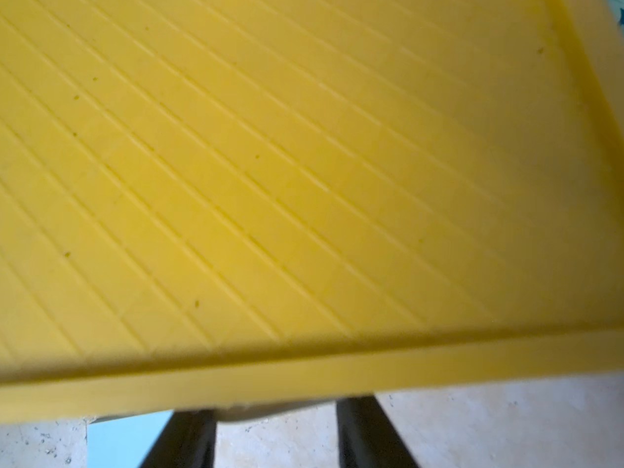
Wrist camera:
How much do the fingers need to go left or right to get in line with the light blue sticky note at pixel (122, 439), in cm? 11.2 centimetres left, roughly.
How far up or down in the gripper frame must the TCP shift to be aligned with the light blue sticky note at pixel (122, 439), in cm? The gripper should go 17.8 centimetres down.
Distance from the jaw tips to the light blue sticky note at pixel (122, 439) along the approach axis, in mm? Approx. 87 millimetres.
